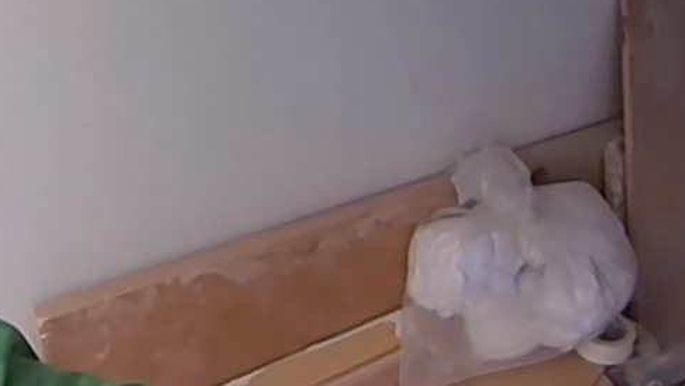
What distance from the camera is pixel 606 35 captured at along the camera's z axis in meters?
1.758

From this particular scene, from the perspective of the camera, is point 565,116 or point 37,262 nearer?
point 37,262

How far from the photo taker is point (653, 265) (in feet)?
7.392

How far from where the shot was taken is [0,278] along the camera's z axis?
3.905 feet

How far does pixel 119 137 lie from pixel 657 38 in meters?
1.264

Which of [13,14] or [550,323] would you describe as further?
[550,323]

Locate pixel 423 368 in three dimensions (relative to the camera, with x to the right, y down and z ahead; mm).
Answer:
(160, 346, 1593)

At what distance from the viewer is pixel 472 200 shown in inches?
62.96

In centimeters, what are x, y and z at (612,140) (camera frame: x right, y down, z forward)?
(62.4, -12.2, 187.6)

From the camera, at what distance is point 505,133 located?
5.337 feet

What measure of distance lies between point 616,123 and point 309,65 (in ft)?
2.905

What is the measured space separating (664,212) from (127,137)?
148.6 centimetres

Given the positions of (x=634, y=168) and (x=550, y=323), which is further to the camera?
(x=634, y=168)

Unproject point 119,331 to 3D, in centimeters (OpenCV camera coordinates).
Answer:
(-36.0, 22.4, 129.3)

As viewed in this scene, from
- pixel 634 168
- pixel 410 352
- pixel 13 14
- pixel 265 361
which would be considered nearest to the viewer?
pixel 13 14

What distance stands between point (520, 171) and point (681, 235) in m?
0.830

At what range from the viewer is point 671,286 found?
7.417 ft

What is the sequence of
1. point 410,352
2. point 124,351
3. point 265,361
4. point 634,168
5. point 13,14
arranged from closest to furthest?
point 13,14, point 124,351, point 265,361, point 410,352, point 634,168

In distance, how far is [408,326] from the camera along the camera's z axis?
168.0 centimetres

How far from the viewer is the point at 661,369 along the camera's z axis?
165.8 cm

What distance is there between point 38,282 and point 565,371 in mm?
1007

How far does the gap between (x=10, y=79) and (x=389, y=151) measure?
2.206ft

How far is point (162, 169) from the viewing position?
51.13 inches
